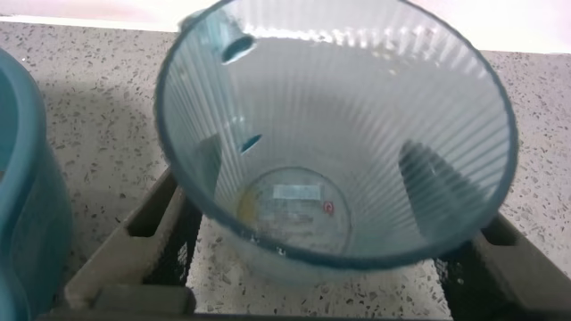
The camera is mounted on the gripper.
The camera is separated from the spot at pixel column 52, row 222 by 113 millimetres.
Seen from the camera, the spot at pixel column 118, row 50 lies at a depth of 218 millimetres.
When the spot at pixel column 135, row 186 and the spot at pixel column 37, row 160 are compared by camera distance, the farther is the spot at pixel column 135, row 186.
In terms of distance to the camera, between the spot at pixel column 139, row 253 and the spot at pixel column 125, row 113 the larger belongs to the spot at pixel column 125, row 113.
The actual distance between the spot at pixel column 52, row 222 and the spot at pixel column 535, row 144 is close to 285 millimetres.
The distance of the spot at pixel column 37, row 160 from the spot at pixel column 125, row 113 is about 115 millimetres.
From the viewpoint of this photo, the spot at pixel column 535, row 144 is 201 millimetres away.
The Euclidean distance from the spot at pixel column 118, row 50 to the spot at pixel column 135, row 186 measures 119 millimetres.
